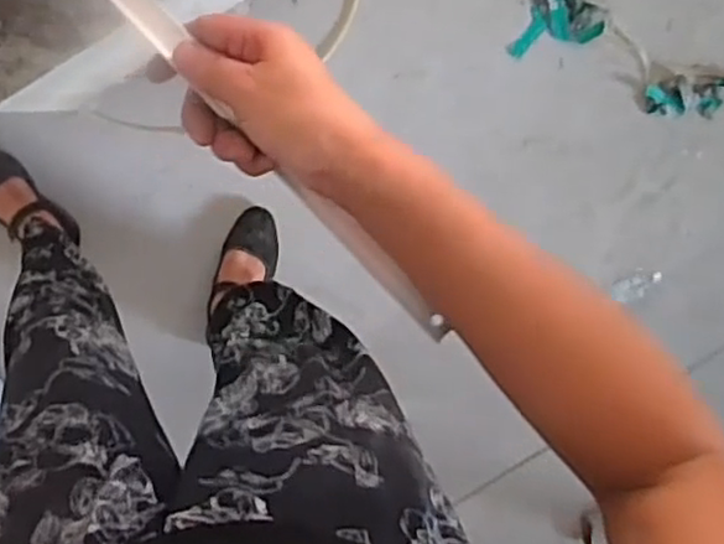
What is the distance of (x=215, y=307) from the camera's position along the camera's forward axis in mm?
1330

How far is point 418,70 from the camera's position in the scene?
4.670 feet

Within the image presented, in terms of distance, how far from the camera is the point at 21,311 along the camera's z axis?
92.9 cm

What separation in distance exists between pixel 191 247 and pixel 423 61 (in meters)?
0.536

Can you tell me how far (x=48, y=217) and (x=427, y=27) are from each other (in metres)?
0.735

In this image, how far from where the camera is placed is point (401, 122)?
1.439 m

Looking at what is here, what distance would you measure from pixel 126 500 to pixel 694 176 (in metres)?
1.313

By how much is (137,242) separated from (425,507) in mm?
920

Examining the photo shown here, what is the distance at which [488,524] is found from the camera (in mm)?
1652

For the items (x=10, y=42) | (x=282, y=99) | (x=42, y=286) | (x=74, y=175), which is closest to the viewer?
(x=282, y=99)

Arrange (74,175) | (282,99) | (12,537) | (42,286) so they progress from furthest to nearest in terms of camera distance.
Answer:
(74,175) → (42,286) → (12,537) → (282,99)

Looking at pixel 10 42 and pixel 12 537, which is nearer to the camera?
pixel 10 42

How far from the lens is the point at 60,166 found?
4.311 feet

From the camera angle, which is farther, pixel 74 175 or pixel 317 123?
pixel 74 175

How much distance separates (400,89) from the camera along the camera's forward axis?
4.667ft

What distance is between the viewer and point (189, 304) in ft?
4.641

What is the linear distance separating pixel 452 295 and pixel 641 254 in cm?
127.6

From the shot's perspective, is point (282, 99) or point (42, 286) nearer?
point (282, 99)

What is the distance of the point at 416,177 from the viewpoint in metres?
0.383

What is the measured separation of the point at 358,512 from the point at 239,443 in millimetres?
142

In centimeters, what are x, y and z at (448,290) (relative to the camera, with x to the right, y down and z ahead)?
(4.3, 0.8, 41.9)

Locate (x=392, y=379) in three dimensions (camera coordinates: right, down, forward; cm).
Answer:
(5.7, 21.1, 167.8)

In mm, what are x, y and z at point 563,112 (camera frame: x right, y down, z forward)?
(375, -304, 1507)
